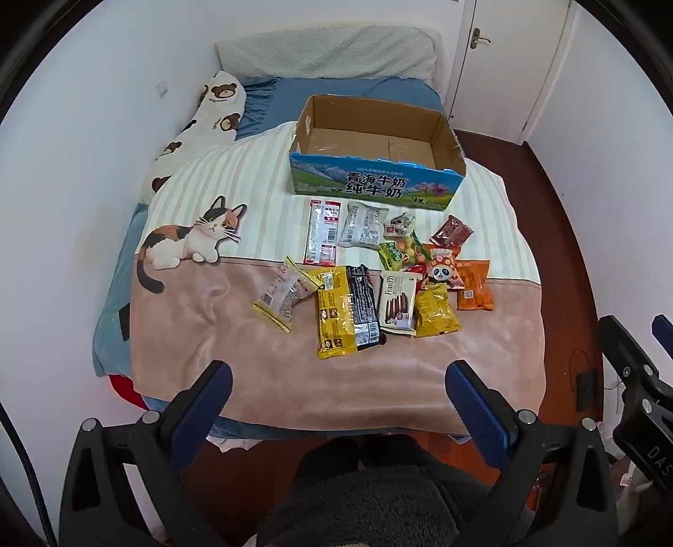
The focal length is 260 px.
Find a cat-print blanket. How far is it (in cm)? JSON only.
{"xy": [197, 235], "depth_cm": 50.0}
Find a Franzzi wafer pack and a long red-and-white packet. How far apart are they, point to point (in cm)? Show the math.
Franzzi wafer pack: at (398, 303), depth ≈ 47.4 cm
Long red-and-white packet: at (322, 232), depth ≈ 50.4 cm
Difference in the image plane ≈ 19.6 cm
Depth difference = 50.4 − 47.4 = 3.0 cm
Straight-line distance = √(difference in the image plane² + depth difference²) = √(19.6² + 3.0²) = 19.8 cm
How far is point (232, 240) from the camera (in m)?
0.497
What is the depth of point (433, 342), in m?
0.460
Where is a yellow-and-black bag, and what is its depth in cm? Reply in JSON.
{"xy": [348, 311], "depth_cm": 46.0}
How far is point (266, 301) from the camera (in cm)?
46.4
